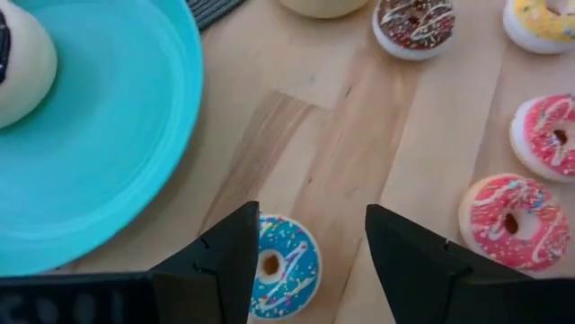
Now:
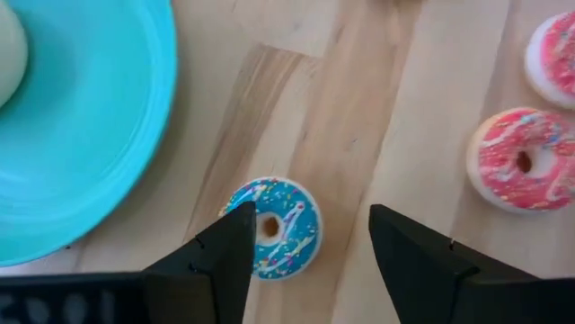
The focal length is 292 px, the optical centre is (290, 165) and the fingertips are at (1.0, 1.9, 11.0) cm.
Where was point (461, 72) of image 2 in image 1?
[455, 137]
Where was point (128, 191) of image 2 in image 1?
[138, 212]
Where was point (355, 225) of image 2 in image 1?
[352, 270]
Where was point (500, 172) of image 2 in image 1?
[490, 230]
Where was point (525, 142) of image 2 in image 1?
[512, 205]
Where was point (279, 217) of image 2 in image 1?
[281, 256]
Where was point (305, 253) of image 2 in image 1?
[303, 294]
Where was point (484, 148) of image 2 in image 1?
[476, 206]
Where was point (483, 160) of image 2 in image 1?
[475, 218]
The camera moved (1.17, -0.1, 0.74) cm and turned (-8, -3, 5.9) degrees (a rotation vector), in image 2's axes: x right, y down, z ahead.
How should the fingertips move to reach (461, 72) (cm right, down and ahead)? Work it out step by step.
Match in image 1: (455, 137)
Lens distortion: small
Without the rotation = (455, 137) rotated by (8, 3, -5.9) degrees = (475, 75)
Shift in x = 475 - 461 = 14 px
Pixels from centre = 475 - 290 = 185 px
Depth = (focal length × move right - pixels from centre × move ahead) / shift = (292 × 1.17 - 185 × 0.74) / 14 = (341.64 - 136.9) / 14 = 204.74 / 14 = 14.6 cm
Right of the camera ≈ 8.7 cm
Down from the camera ≈ -4.7 cm
Offset = (right, down, depth) - fingertips = (8.7, -4.7, 14.6) - (1.0, 1.9, 11.0) = (7.7, -6.6, 3.6) cm
Would closing now pinch that exact spot? no
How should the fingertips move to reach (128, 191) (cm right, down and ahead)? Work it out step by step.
Match in image 1: (138, 212)
Lens distortion: small
Without the rotation = (138, 212) rotated by (8, 3, -5.9) degrees = (162, 184)
Shift in x = 162 - 128 = 34 px
Pixels from centre = 162 - 290 = -128 px
Depth = (focal length × move right - pixels from centre × move ahead) / shift = (292 × 1.17 - (-128) × 0.74) / 34 = (341.64 - (-94.72)) / 34 = 436.36 / 34 = 12.8 cm
Right of the camera = (x - centre x) × depth / focal length = (128 - 290) × 12.8 / 292 = -7.1 cm
Down from the camera = (y - centre y) × depth / focal length = (191 - 165) × 12.8 / 292 = 1.1 cm
Offset = (right, down, depth) - fingertips = (-7.1, 1.1, 12.8) - (1.0, 1.9, 11.0) = (-8.1, -0.8, 1.8) cm
Would closing now pinch that exact spot? no
